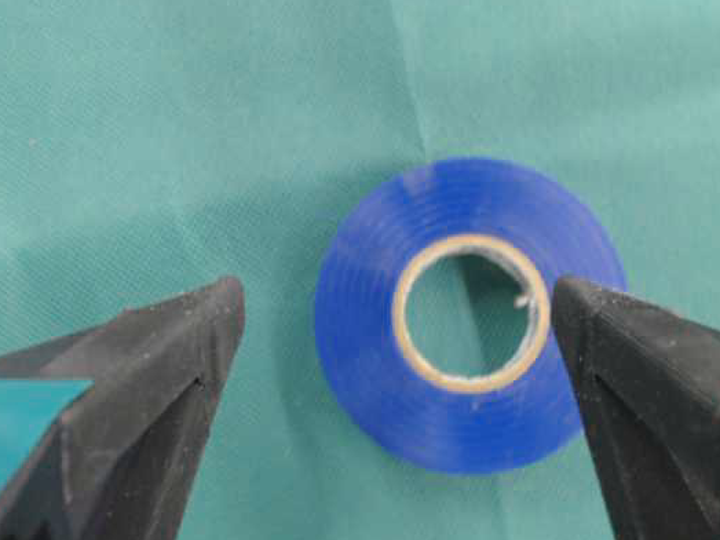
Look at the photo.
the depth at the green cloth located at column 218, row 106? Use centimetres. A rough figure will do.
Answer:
23 cm
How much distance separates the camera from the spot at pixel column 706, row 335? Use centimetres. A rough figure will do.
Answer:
9 cm
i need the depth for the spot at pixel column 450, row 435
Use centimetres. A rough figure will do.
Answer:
20 cm
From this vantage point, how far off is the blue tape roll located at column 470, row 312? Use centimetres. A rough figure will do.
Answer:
22 cm
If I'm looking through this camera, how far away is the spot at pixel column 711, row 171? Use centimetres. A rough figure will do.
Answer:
22 cm
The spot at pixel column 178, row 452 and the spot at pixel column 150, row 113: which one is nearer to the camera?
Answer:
The spot at pixel column 178, row 452
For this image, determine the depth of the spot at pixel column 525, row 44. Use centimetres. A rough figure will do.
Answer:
23 cm
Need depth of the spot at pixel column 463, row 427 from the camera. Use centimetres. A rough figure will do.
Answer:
20 cm
